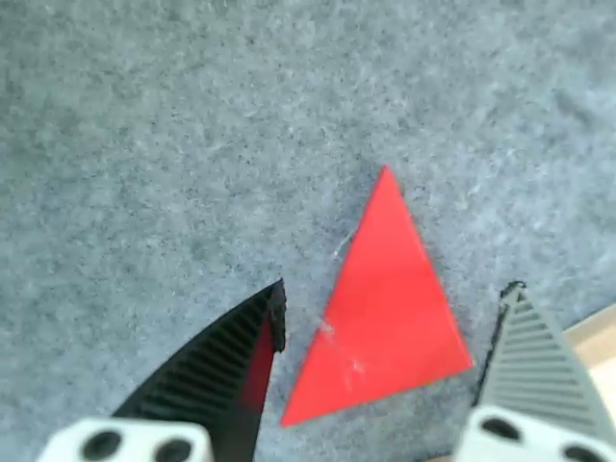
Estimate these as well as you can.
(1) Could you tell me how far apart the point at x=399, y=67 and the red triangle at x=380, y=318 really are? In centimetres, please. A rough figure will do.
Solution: ~8 centimetres
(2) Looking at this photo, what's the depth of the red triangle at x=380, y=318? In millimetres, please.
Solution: ~139 millimetres
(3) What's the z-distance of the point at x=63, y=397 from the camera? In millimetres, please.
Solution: ~170 millimetres
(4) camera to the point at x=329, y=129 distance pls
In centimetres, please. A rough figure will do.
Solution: ~13 centimetres
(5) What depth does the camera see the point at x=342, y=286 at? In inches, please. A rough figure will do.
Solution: ~5 inches
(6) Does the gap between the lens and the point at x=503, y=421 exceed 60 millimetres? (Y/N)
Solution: Y
